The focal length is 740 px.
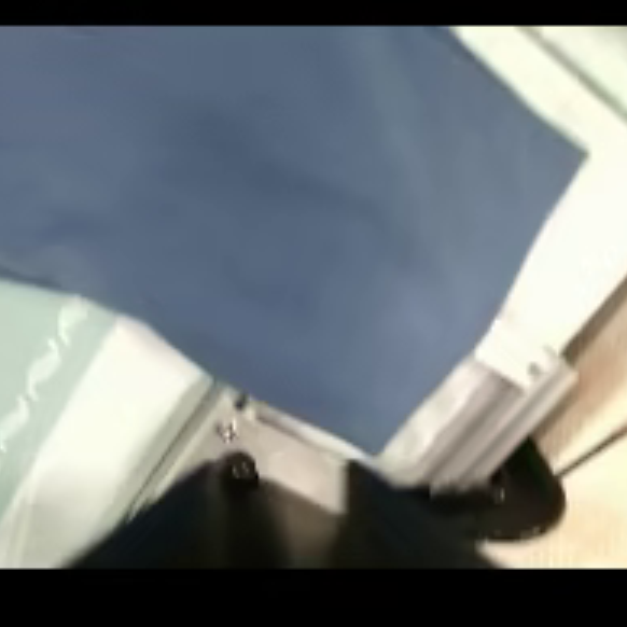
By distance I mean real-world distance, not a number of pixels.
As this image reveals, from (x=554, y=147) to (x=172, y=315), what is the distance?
7.84 inches

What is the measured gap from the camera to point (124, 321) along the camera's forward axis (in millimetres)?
372

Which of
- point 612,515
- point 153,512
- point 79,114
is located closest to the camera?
point 153,512

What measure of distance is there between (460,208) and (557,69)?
0.249ft

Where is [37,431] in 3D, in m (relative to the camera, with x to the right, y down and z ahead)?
(-0.147, 0.063, 0.385)

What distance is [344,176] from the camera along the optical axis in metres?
0.344

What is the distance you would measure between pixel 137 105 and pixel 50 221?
0.216 feet

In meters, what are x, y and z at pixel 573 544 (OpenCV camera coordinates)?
(0.173, 0.154, 0.500)

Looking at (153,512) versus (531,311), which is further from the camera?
(531,311)

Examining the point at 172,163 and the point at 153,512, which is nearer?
the point at 153,512

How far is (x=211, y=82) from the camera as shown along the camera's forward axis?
31.7 centimetres

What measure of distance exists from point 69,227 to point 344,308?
0.454ft

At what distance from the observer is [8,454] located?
387 mm

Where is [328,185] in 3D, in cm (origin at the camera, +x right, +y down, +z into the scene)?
(0.7, -5.9, 34.6)

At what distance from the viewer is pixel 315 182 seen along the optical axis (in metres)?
0.344

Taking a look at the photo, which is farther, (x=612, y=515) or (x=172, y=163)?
(x=612, y=515)

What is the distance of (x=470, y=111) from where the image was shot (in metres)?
0.344

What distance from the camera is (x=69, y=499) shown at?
0.406m

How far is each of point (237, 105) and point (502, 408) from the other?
22.6 cm

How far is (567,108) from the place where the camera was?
14.42 inches

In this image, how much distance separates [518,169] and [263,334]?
146mm

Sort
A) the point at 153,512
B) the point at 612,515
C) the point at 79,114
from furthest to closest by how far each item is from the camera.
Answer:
the point at 612,515, the point at 79,114, the point at 153,512

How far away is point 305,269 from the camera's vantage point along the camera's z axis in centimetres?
36.2
